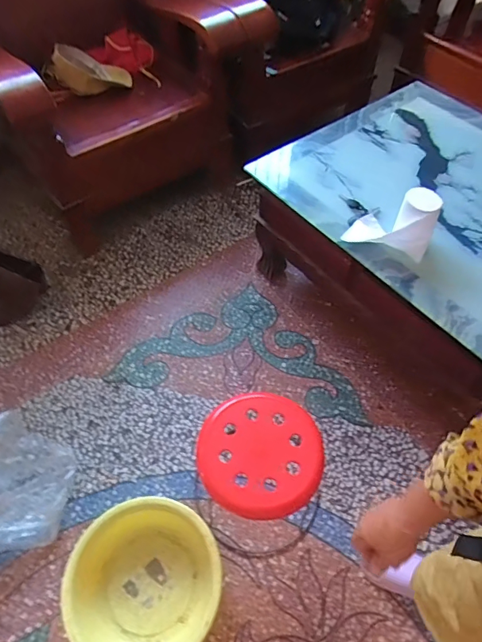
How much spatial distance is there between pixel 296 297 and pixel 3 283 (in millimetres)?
942

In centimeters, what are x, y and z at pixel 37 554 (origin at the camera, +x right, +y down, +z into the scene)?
(-49.9, 57.4, 107.7)

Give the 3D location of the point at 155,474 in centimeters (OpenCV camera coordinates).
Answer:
(-23.5, 42.0, 120.0)

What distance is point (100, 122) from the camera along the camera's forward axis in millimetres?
1506

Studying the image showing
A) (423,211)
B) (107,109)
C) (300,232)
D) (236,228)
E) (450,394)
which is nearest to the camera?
(423,211)

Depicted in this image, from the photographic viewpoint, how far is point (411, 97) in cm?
144.3

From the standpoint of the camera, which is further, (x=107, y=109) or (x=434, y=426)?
(x=107, y=109)

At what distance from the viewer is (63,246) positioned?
64.62 inches

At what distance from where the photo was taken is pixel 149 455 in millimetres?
1227

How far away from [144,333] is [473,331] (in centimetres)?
95.8

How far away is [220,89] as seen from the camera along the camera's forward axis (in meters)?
1.521

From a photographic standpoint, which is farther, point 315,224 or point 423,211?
point 315,224

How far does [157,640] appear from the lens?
0.982m

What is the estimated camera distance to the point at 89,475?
118.9cm

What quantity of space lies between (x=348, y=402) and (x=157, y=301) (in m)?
0.717

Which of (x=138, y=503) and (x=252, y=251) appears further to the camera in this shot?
(x=252, y=251)

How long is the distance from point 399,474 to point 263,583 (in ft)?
1.509

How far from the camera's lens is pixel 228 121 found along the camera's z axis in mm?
1606

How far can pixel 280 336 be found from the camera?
56.78 inches

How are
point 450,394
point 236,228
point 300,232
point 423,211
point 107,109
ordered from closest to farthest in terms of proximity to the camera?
1. point 423,211
2. point 450,394
3. point 300,232
4. point 107,109
5. point 236,228

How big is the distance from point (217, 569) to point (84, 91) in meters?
1.480

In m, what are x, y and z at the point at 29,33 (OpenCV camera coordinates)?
(-0.718, -0.977, 1.490)

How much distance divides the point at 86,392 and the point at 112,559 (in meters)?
0.478
